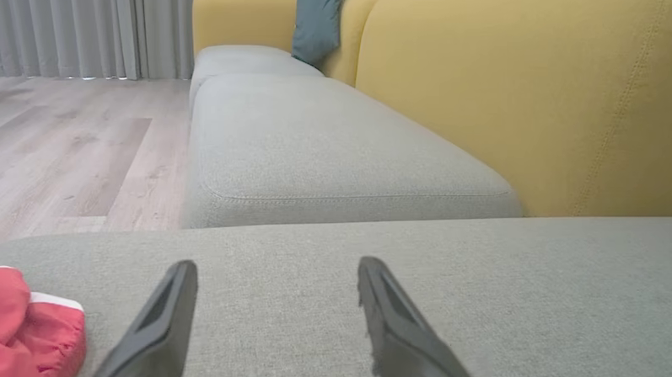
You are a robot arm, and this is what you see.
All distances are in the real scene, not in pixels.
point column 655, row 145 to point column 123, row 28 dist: 356cm
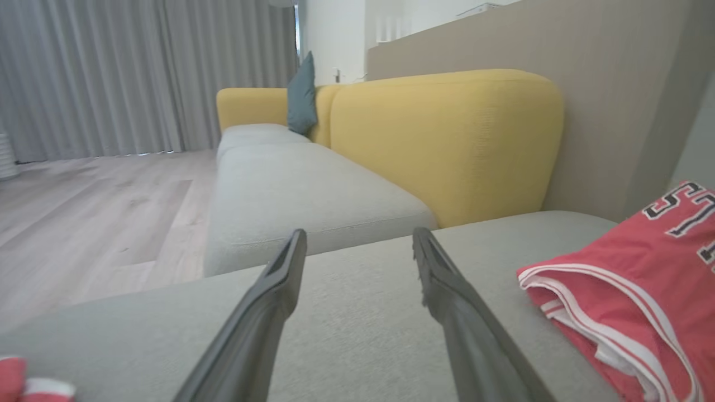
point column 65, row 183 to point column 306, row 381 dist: 284cm
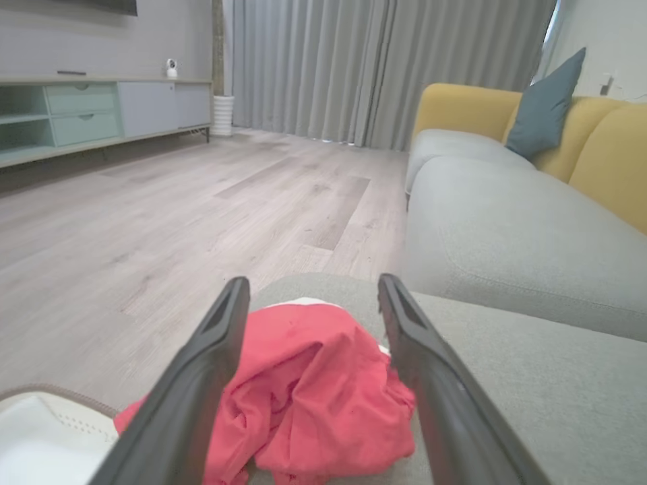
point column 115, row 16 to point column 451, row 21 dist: 280cm
